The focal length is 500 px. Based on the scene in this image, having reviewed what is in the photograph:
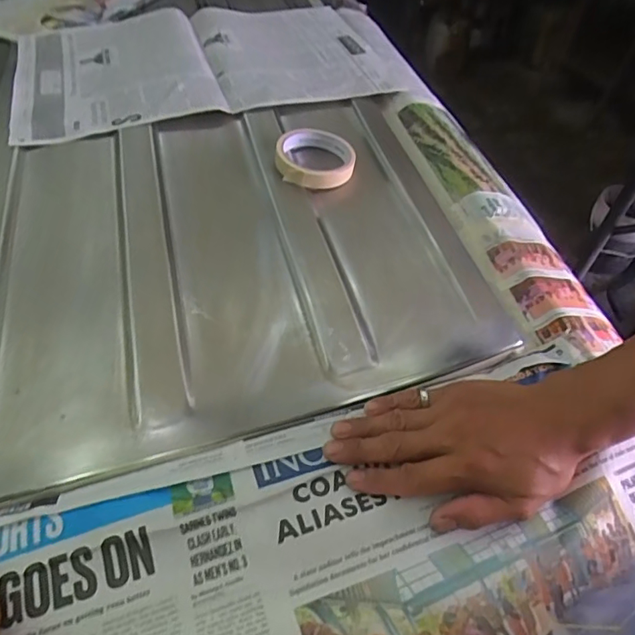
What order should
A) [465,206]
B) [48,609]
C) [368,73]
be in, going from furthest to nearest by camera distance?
[368,73]
[465,206]
[48,609]

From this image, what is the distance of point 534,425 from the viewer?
0.357 m

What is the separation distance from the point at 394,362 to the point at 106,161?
409 mm

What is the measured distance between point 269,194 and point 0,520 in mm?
388

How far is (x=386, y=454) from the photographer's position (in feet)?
1.171

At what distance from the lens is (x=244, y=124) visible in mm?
636

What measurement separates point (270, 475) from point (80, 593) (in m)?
0.139

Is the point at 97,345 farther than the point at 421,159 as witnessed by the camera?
No

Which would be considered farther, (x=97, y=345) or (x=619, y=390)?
(x=97, y=345)

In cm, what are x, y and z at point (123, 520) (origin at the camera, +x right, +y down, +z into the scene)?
(-13.0, 13.6, 33.4)

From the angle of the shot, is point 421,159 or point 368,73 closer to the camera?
point 421,159

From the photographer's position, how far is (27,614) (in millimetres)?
308

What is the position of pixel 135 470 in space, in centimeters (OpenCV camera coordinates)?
(-13.3, 11.2, 36.5)

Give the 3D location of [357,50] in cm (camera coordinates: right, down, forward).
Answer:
(6.5, -43.4, 81.4)

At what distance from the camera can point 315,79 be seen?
71.6 centimetres

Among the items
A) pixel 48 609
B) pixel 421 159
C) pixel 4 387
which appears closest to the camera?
pixel 48 609

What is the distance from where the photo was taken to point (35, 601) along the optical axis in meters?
0.312

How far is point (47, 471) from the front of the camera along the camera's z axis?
36.2 cm

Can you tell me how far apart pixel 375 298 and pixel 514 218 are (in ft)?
0.693

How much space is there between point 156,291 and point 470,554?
0.336 metres

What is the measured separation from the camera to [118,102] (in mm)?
652

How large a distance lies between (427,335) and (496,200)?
214 mm

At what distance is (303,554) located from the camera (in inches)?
13.08
